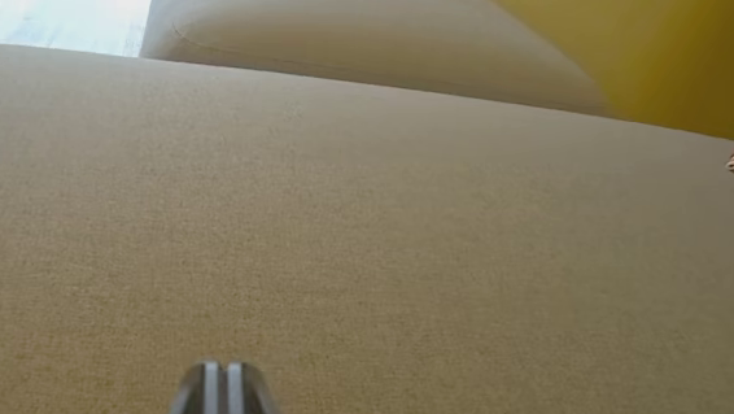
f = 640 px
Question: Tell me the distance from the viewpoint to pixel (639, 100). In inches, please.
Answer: ~35.3 in

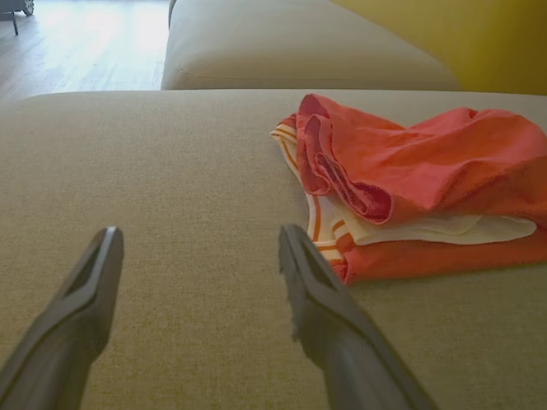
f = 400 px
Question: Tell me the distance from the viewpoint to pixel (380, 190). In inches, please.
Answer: ~10.2 in

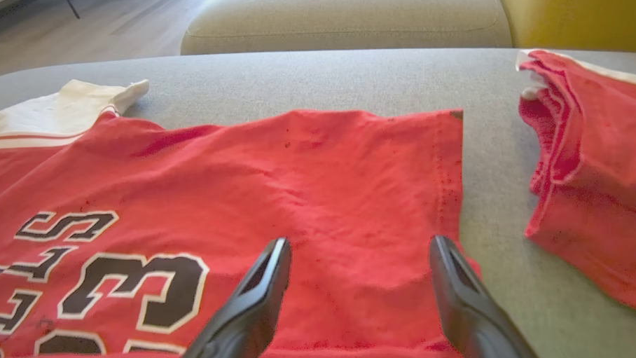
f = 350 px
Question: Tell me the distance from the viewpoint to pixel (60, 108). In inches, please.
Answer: ~14.2 in

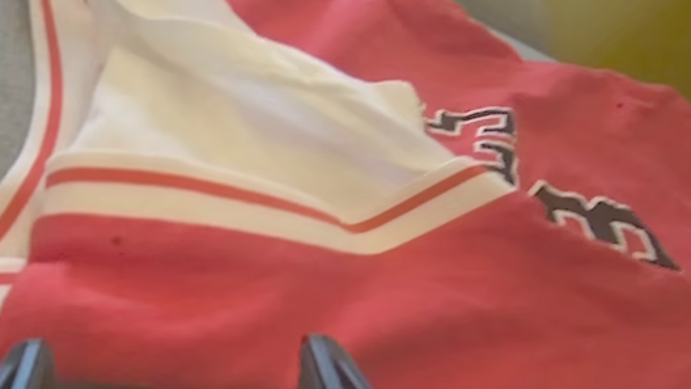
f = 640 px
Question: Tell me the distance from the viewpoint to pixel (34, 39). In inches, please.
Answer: ~7.3 in

